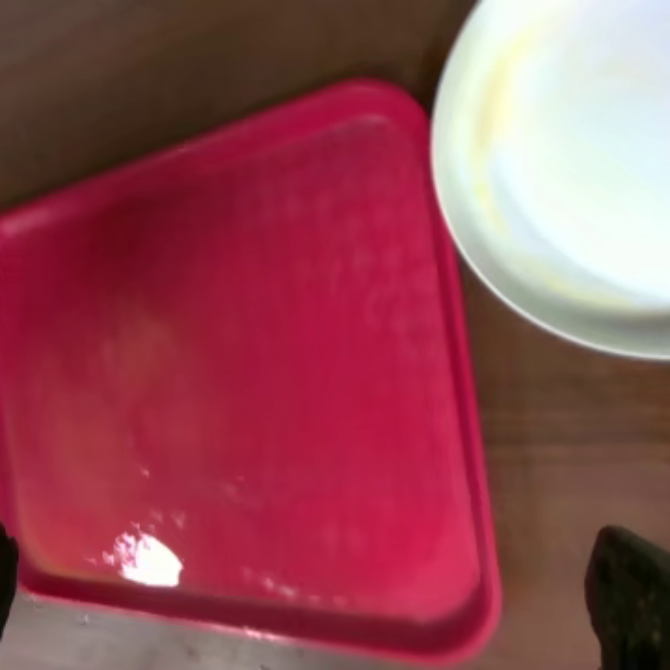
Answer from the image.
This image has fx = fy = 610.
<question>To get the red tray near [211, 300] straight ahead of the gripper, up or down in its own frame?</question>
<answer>Move the gripper down.</answer>
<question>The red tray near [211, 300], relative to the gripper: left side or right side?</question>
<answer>I'm going with left.</answer>
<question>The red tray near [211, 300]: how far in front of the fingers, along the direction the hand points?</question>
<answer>About 11.3 in.</answer>
